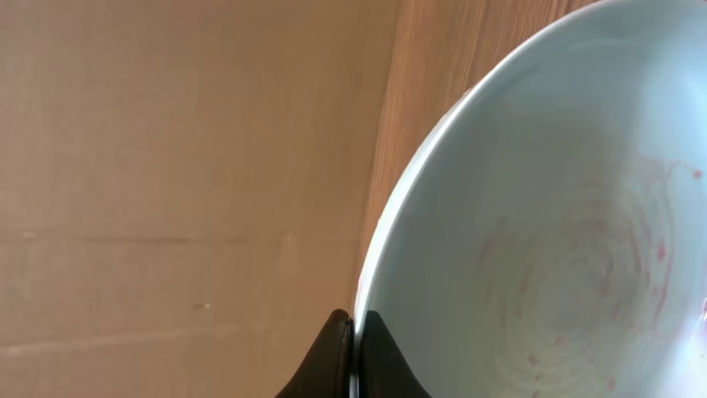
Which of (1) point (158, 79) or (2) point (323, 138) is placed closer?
(1) point (158, 79)

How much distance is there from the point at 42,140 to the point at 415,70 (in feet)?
1.45

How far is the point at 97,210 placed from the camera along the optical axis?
1.367ft

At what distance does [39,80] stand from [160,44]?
0.403ft

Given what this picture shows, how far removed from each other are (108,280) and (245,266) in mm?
166

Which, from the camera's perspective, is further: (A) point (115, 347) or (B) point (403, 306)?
(A) point (115, 347)

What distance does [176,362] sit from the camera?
0.51m

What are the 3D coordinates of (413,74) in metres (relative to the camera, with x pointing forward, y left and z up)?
(0.489, -0.078, 0.172)

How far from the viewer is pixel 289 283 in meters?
0.56

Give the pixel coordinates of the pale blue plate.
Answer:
(552, 221)

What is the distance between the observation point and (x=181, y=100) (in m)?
0.43

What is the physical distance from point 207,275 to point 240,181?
13.9 centimetres

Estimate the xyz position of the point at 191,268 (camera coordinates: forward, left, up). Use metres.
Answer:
(0.483, 0.223, -0.091)

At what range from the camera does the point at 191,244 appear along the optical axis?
0.47m

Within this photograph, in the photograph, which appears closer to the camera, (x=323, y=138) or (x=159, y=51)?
(x=159, y=51)

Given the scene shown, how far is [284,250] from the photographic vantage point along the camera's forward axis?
1.767ft

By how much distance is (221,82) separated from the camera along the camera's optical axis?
44.3 cm

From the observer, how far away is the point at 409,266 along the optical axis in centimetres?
9.0
